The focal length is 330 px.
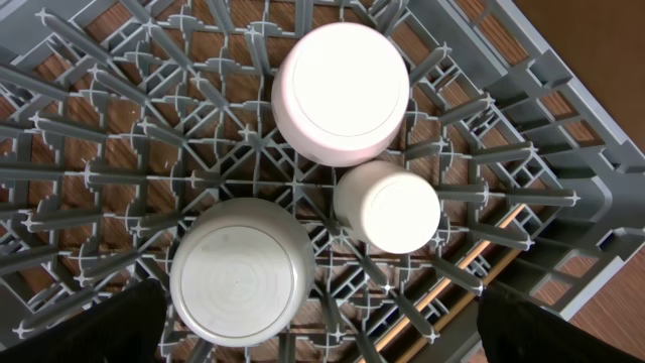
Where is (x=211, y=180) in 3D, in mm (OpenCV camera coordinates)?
(-103, -1, 300)

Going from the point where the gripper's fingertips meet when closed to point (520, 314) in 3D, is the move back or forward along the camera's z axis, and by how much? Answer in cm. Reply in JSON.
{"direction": "back", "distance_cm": 1.9}

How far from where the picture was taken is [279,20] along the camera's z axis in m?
0.332

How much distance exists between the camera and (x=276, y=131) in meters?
0.316

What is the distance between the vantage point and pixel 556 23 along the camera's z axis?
291 mm

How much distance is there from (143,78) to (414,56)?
10.72 inches

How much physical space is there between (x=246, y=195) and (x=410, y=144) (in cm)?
17.0

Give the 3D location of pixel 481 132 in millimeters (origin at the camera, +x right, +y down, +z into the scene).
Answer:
(162, -51, 335)

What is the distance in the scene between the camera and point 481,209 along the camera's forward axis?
32.5 centimetres

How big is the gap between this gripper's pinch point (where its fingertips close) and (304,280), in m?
0.159

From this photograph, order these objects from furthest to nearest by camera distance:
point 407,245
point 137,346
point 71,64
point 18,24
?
point 71,64, point 18,24, point 407,245, point 137,346

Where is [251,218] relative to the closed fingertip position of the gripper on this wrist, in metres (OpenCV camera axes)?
(-0.053, -0.007, 0.148)

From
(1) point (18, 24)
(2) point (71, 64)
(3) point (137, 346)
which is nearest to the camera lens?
(3) point (137, 346)

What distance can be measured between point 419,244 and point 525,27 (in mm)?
187

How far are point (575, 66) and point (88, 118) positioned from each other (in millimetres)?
470

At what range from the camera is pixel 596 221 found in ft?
0.969

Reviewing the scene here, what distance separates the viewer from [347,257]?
0.328m

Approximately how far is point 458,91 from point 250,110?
0.707ft

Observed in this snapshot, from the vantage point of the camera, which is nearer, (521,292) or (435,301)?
(521,292)

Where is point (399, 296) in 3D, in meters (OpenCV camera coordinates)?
(0.074, 0.112, 0.318)

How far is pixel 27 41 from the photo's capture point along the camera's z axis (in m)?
0.293

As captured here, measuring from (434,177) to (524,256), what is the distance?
0.119 meters

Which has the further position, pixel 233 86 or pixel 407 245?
pixel 233 86

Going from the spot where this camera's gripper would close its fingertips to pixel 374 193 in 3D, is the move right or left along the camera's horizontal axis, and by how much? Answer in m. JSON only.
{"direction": "right", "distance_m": 0.036}

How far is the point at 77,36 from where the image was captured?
0.260m

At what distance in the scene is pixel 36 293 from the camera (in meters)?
0.306

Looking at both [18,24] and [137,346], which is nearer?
[137,346]
